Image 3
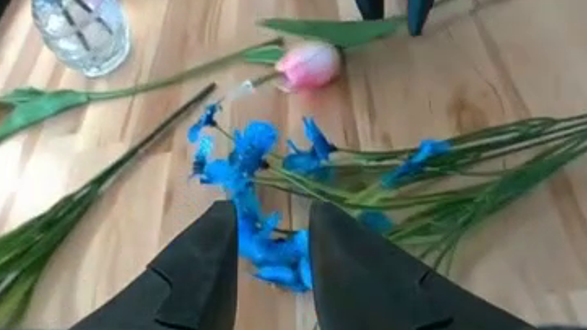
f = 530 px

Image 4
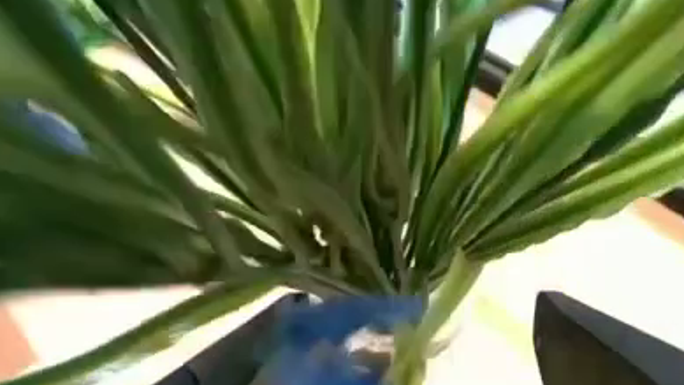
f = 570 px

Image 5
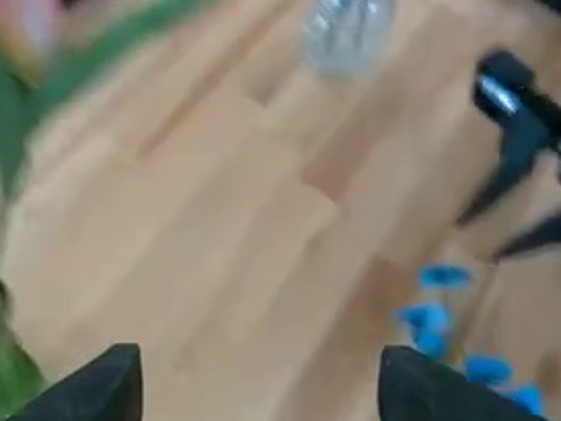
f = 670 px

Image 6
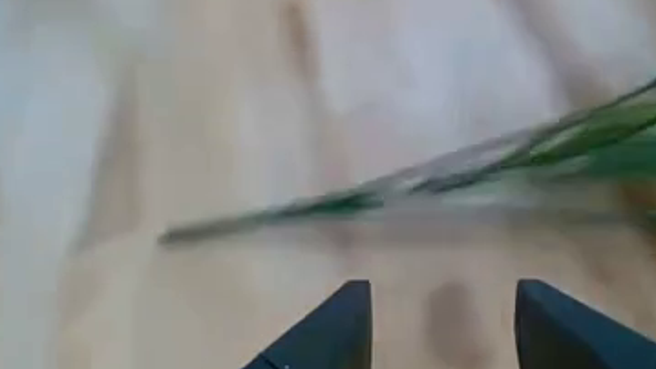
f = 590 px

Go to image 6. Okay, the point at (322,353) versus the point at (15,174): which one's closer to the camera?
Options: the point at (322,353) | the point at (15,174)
the point at (322,353)

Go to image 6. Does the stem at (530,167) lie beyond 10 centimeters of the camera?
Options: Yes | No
Yes

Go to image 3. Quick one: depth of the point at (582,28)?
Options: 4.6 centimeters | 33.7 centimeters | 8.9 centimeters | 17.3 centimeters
33.7 centimeters

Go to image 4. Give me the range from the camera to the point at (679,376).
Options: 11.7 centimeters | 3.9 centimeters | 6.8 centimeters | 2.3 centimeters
6.8 centimeters

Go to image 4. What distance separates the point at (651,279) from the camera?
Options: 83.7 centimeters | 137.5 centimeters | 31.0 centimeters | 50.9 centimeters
31.0 centimeters

